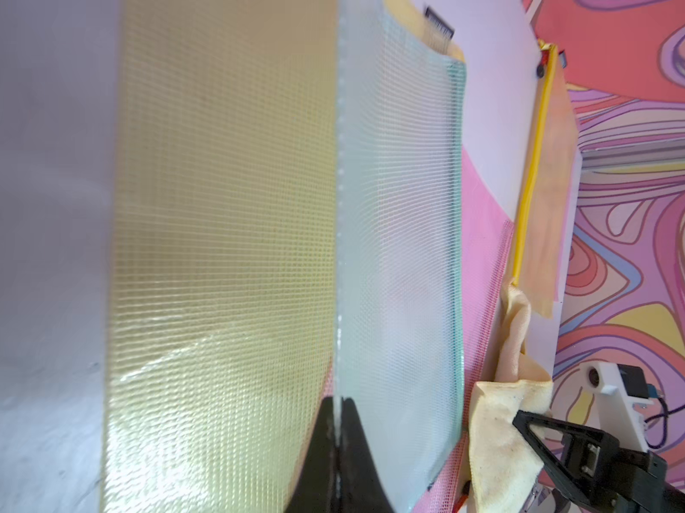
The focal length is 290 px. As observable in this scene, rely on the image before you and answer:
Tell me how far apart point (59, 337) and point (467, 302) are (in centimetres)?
30.9

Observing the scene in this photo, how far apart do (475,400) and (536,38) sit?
43.9 cm

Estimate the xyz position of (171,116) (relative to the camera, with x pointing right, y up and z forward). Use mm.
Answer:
(-67, 52, 110)

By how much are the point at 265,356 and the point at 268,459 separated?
56 millimetres

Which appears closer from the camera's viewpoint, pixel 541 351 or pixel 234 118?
pixel 234 118

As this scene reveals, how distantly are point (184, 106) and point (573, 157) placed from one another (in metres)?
0.69

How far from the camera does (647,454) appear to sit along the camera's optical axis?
27.5 centimetres

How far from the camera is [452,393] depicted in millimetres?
296

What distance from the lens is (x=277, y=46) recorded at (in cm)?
13.6

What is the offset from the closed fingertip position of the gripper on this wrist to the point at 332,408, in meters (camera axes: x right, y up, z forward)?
(0.000, 0.007, -0.009)

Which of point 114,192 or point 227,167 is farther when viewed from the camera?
point 227,167

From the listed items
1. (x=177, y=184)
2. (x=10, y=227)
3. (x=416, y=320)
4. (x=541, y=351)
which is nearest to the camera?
(x=10, y=227)

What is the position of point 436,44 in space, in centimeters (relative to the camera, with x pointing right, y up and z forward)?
(7.2, 15.4, 22.3)

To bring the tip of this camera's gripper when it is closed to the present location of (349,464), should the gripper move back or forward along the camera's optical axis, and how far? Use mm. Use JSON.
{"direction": "back", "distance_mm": 29}

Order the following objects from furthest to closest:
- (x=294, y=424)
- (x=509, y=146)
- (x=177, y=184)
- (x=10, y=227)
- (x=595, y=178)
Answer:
(x=595, y=178) → (x=509, y=146) → (x=294, y=424) → (x=177, y=184) → (x=10, y=227)

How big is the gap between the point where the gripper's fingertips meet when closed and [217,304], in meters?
0.07

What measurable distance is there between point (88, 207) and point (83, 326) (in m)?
0.04

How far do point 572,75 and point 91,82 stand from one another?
648 millimetres

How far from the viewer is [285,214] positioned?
0.15 metres

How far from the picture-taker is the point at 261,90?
13.3cm

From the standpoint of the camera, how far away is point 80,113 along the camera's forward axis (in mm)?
93

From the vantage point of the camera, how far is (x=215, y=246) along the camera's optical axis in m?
0.13

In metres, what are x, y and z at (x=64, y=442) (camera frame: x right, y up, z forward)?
(-0.099, -0.062, 0.099)

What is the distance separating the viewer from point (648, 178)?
62.0 centimetres

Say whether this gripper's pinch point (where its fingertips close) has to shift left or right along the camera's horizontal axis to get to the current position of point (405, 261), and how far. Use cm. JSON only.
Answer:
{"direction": "right", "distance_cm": 4.9}

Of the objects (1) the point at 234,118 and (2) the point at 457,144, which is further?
(2) the point at 457,144

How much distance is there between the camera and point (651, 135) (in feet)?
1.92
